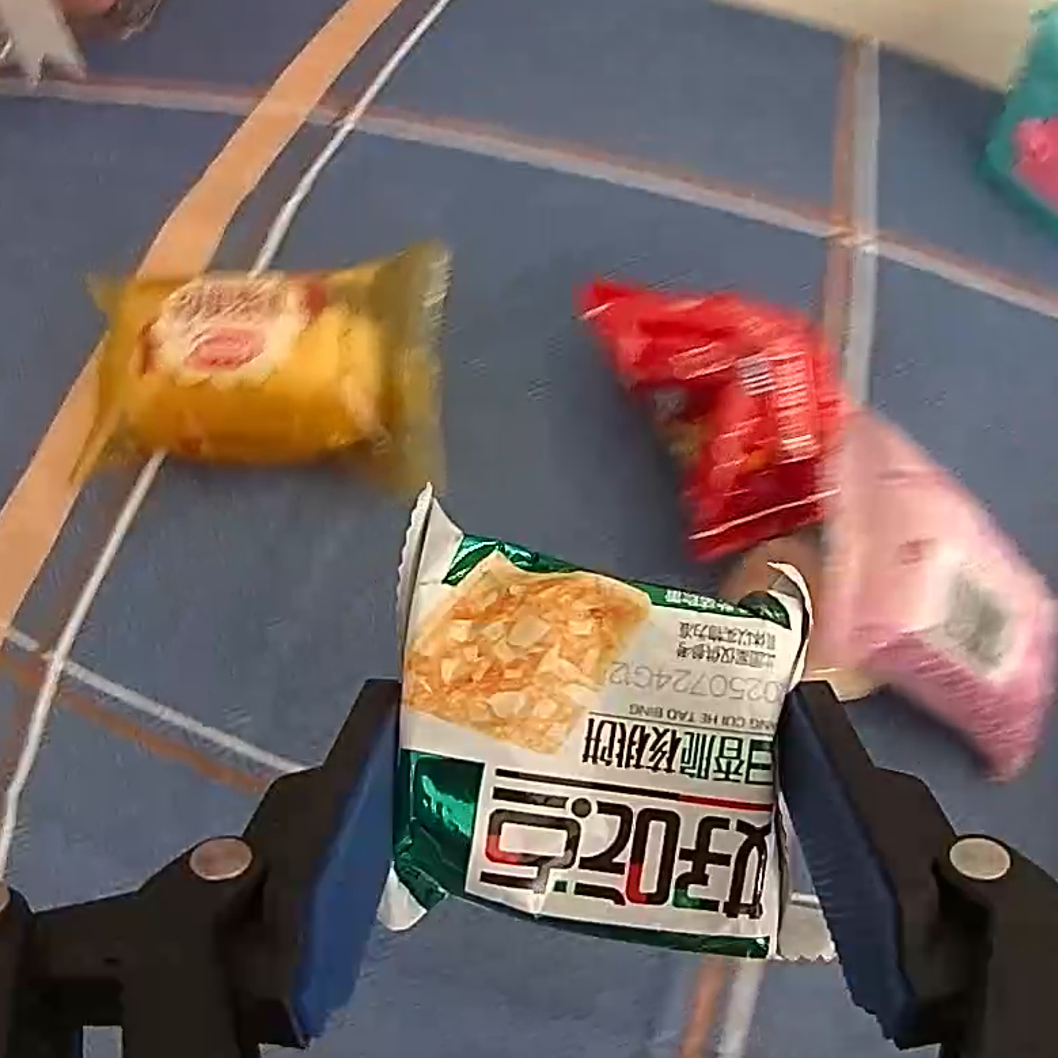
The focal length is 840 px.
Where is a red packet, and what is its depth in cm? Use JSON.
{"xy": [731, 404], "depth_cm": 20.3}
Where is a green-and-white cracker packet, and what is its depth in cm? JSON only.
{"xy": [595, 736], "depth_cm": 10.5}
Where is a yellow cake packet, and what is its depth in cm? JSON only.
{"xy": [262, 370], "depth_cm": 19.5}
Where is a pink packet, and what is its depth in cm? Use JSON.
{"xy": [948, 614], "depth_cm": 16.3}
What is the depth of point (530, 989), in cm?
17.4
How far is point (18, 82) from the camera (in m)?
0.300
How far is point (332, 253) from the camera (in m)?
0.261
